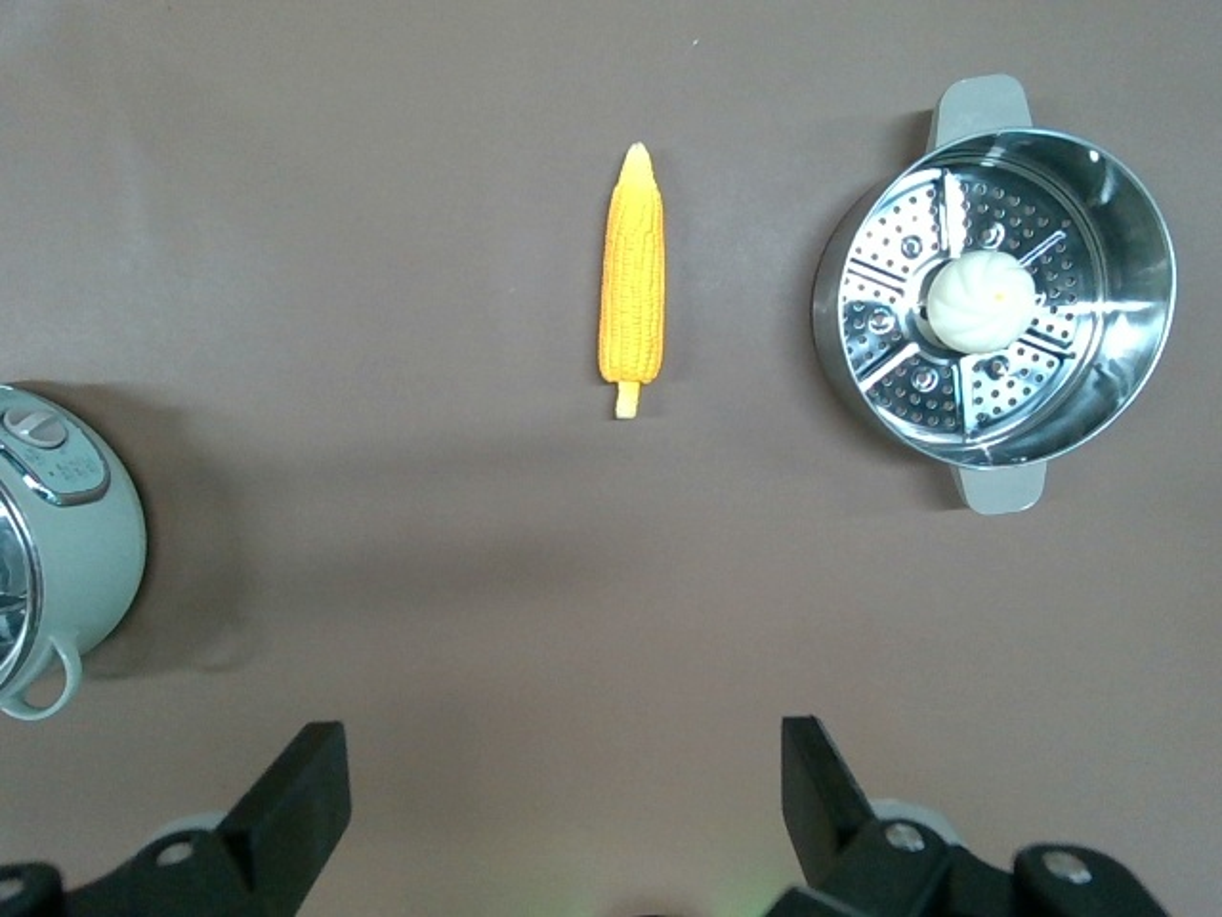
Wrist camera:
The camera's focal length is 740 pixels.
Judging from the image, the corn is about 20.4 cm long.
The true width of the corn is 4.6 cm.
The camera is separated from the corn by 55.3 cm.
